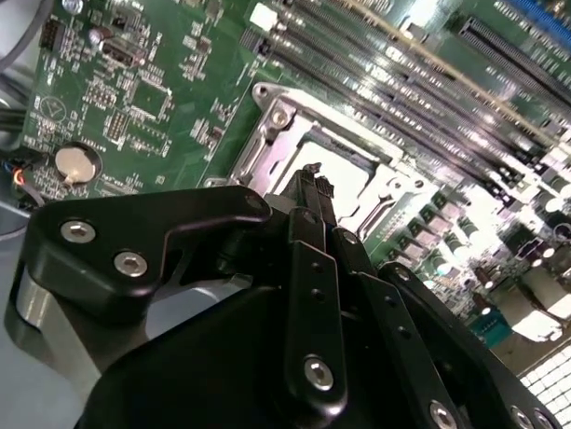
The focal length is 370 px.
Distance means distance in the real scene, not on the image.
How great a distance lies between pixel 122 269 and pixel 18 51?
10.8cm

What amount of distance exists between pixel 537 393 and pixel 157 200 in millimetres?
235

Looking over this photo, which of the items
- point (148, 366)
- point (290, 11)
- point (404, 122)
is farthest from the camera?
point (404, 122)

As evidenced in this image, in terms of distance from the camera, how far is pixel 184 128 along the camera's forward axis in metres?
0.181

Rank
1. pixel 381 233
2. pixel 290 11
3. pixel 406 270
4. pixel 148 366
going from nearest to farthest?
pixel 148 366, pixel 406 270, pixel 290 11, pixel 381 233

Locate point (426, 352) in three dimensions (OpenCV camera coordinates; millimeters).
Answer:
(31, 31, 82)

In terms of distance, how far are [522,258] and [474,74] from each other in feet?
0.355

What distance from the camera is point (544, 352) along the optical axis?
0.214 metres

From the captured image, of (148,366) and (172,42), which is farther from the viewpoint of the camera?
(172,42)

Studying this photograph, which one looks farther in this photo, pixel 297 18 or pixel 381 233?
pixel 381 233

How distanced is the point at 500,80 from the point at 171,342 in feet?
0.589

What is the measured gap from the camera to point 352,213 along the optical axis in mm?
198

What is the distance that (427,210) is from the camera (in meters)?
0.205

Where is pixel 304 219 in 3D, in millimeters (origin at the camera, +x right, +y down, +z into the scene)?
(6, 2, 120)

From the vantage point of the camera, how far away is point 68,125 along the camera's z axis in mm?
180

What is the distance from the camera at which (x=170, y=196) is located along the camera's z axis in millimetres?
97

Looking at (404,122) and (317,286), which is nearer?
(317,286)

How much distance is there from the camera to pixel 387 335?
0.082 m

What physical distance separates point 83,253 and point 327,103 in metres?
0.134

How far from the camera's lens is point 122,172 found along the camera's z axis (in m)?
0.193

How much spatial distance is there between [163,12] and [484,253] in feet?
0.698

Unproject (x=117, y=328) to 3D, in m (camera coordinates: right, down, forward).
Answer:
(-0.032, 0.022, 0.071)

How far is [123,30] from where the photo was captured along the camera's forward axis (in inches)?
6.15
